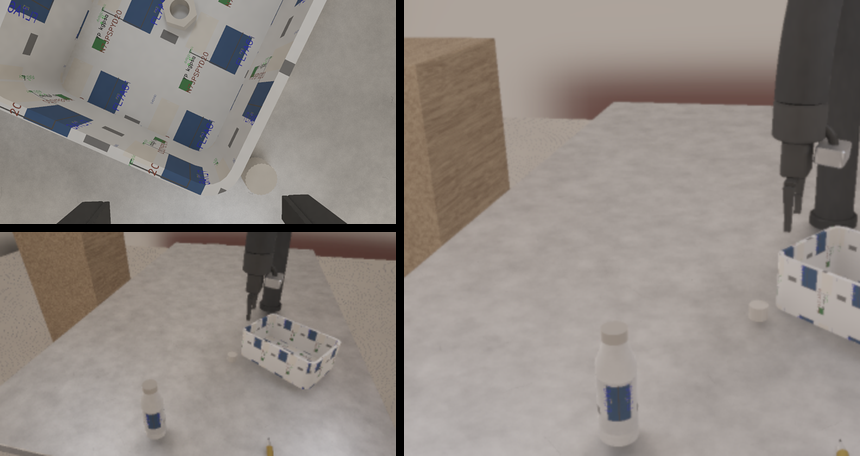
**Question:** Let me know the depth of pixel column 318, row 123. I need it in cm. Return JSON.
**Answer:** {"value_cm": 23.4}

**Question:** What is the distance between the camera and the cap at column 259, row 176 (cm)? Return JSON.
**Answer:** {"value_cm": 21.5}

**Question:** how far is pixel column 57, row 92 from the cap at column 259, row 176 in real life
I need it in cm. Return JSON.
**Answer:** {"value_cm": 18.1}

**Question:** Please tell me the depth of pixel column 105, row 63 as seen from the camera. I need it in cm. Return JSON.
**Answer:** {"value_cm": 21.8}

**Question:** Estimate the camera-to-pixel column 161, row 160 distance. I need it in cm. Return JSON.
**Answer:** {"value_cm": 15.5}

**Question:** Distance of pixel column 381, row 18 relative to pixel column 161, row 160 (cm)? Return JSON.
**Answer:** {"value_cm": 23.5}

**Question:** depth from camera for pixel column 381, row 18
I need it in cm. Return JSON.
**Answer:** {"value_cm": 22.8}

